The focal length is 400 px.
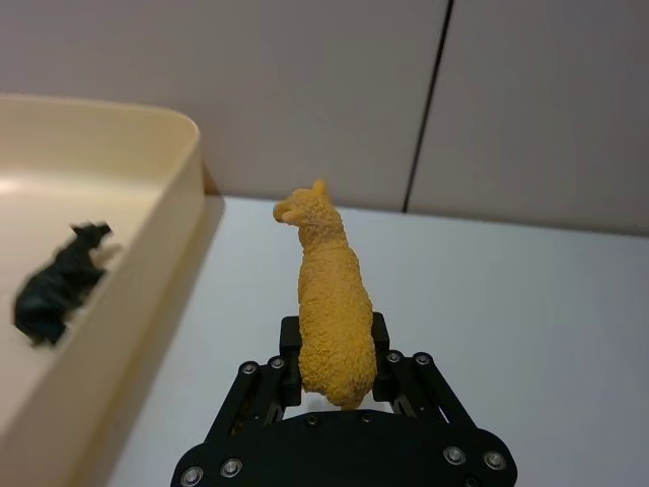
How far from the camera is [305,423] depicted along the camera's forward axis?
0.371 feet

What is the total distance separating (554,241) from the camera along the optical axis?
1.163 ft

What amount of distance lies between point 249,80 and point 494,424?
291mm

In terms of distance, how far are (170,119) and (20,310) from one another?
0.178 meters

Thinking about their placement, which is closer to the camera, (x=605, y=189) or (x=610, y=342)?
(x=610, y=342)

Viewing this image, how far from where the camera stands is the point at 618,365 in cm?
26.7

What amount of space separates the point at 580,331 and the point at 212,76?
33.4cm

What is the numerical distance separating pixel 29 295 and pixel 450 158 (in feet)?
1.067

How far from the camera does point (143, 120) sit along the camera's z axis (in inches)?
13.16

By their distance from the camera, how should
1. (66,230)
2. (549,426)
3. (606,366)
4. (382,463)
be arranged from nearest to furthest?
(382,463) → (549,426) → (606,366) → (66,230)

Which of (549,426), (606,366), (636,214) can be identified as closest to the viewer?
(549,426)

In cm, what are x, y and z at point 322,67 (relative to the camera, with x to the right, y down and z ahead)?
(0.0, -13.1, 29.4)

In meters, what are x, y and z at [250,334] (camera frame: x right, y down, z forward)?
(-0.049, 0.062, 0.273)

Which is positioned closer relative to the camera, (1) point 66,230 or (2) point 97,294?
(2) point 97,294

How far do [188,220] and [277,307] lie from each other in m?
0.097

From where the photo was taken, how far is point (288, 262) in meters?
0.323

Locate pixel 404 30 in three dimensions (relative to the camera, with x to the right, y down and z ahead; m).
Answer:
(0.055, -0.145, 0.270)

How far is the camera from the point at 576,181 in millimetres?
340

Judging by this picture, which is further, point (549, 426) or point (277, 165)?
point (277, 165)

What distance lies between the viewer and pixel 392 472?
0.097 meters

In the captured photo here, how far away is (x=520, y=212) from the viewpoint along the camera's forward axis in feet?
1.209

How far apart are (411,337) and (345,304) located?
140 millimetres

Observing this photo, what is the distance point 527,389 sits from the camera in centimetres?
25.3
